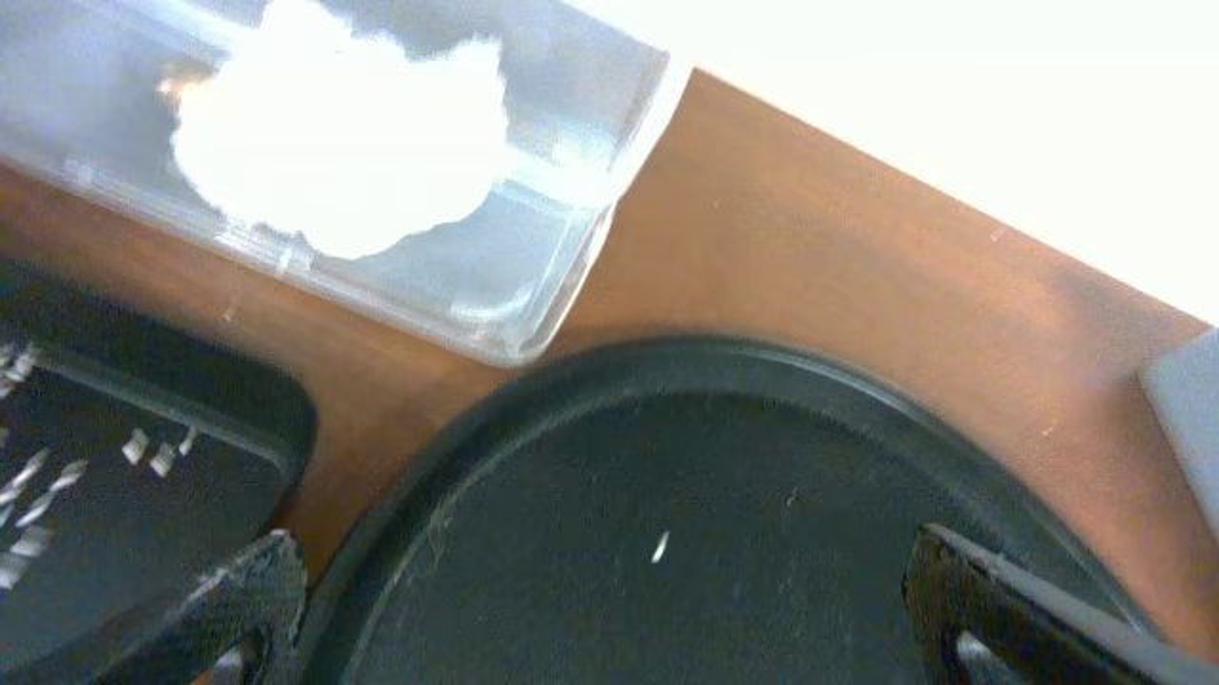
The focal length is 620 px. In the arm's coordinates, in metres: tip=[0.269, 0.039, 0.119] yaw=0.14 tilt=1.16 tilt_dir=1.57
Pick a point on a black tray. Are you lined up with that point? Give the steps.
Black tray: pixel (726, 448)
Spot straight below the gripper: below the image
Offset right in the image ≈ 0.098 m
Offset up in the image ≈ 0.106 m
Image right, in the arm's axes = (cos(yaw), sin(yaw)) = (cos(0.14), sin(0.14)) = (0.990, 0.140)
Image up, in the arm's axes = (-sin(yaw), cos(yaw)) = (-0.140, 0.990)
Move = offset right × image right + offset up × image up = 0.098 × (0.990, 0.140) + 0.106 × (-0.140, 0.990) = (0.082, 0.119) m
Target = tip + move = (0.269, 0.039) + (0.082, 0.119) = (0.351, 0.158) m
Distance to move = √(0.082² + 0.119²) = 0.145 m
Lined up (within 0.02 m)? 0.145 ≥ 0.02, so no
